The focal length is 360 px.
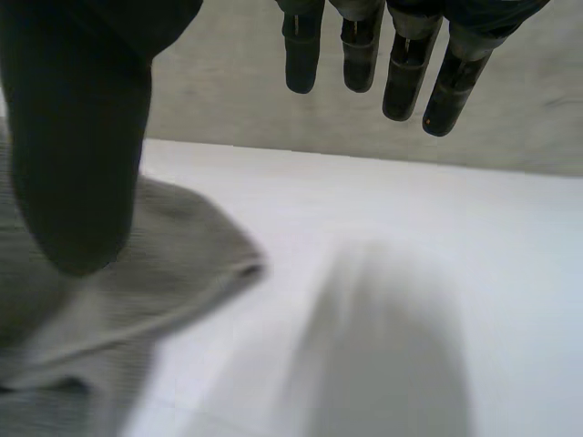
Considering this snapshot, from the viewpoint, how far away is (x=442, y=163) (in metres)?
0.603

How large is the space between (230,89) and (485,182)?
47.1cm

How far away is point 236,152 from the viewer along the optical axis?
26.11 inches

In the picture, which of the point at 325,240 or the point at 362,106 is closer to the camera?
the point at 325,240

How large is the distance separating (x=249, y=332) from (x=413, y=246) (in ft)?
0.647

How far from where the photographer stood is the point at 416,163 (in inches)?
23.76

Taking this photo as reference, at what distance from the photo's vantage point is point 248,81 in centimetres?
66.5

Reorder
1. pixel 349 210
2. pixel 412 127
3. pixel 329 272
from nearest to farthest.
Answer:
pixel 329 272, pixel 349 210, pixel 412 127

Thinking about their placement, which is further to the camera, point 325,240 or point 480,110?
point 480,110

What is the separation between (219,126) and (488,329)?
1.952 feet

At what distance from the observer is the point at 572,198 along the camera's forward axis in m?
0.463

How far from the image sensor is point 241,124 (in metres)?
0.703

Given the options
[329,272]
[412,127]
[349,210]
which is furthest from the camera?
[412,127]

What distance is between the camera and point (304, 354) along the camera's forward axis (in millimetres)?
263

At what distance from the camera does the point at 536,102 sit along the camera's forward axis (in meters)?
0.531

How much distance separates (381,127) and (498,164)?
7.79 inches

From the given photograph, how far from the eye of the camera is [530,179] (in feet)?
1.735

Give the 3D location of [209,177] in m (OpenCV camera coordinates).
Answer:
(-0.122, -0.059, 0.553)

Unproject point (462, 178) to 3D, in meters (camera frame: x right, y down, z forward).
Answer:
(0.260, -0.055, 0.533)

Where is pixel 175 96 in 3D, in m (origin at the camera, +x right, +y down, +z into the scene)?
(-0.230, -0.243, 0.727)

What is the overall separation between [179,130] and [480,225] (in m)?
0.598

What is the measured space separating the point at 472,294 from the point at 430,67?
39.3 cm

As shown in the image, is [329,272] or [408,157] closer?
[329,272]
